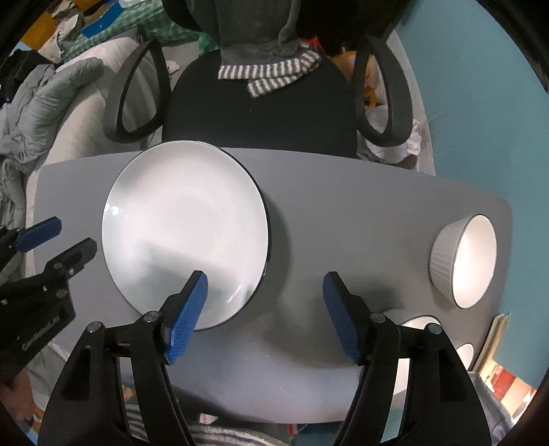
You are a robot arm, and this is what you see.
The point at (326, 326): less than 10 centimeters from camera?

No

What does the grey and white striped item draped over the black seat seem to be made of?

Fabric

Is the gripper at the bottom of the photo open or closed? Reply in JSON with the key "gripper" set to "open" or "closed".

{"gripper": "open"}

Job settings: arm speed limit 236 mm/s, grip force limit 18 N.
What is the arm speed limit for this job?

236 mm/s

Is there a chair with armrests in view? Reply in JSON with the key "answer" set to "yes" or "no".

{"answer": "yes"}

